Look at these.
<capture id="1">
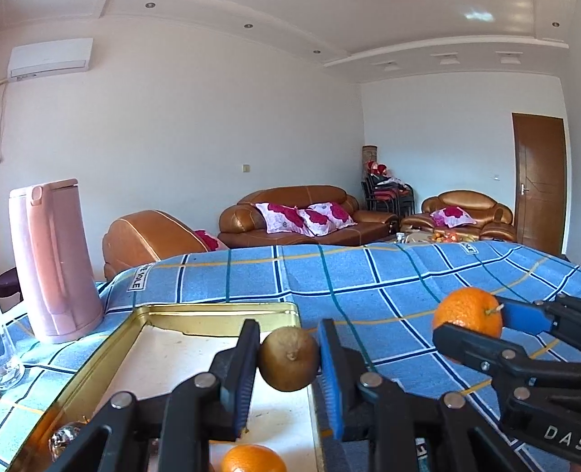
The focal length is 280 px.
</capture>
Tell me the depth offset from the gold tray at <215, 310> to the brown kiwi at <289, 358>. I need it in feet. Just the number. -0.7
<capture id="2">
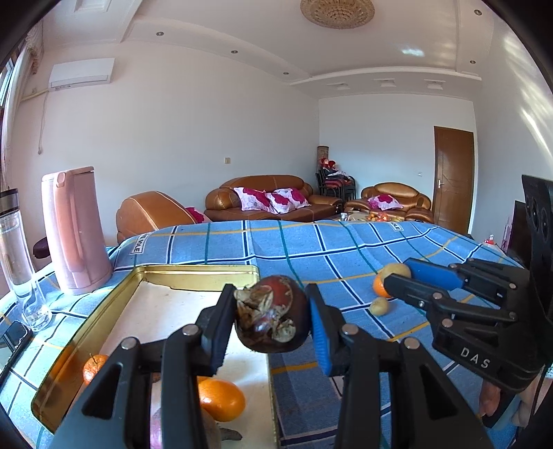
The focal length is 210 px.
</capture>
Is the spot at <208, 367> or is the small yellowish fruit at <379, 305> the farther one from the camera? small yellowish fruit at <379, 305>
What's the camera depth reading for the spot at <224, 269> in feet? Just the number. 1.0
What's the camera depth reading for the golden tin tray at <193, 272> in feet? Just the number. 1.0
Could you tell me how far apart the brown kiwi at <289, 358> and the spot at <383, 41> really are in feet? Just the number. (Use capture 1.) 13.7
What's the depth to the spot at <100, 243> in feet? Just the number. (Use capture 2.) 1.1
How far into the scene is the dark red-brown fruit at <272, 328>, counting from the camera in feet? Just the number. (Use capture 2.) 0.3
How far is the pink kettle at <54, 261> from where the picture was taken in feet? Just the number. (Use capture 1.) 0.8
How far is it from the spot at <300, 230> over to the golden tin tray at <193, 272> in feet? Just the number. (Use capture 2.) 0.8
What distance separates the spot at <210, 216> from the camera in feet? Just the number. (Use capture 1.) 9.0
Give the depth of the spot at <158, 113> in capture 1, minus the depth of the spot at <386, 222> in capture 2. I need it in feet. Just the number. 5.6
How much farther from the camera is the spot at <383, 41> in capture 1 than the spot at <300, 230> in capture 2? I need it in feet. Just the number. 8.3
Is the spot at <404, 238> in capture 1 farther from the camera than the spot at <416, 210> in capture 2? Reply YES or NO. NO.
